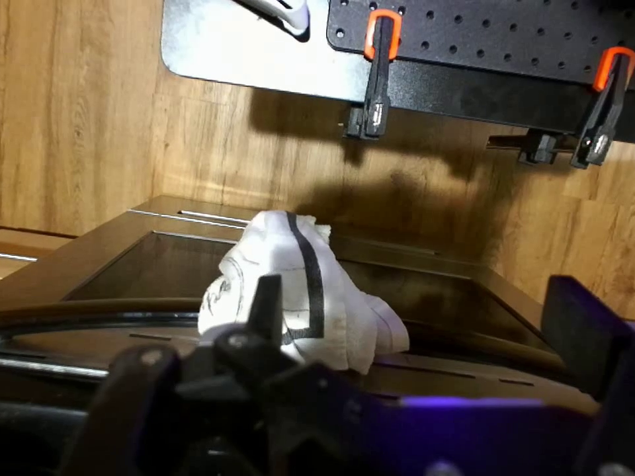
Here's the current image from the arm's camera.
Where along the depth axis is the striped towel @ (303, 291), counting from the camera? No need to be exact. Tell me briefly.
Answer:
It's 0.40 meters away.
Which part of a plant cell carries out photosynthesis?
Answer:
The chloroplast
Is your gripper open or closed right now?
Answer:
It looks open, with its dark fingers spread apart.
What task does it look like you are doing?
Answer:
Apparently handling a draped white cloth
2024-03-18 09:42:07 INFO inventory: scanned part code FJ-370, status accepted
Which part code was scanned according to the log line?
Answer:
The scanned part code was FJ-370.
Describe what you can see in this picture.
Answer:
A white cloth with a dark stripe is draped over the front of a dark appliance-like object with a long bar, with a wood-look floor and a table edge holding black and orange clamps beyond it.
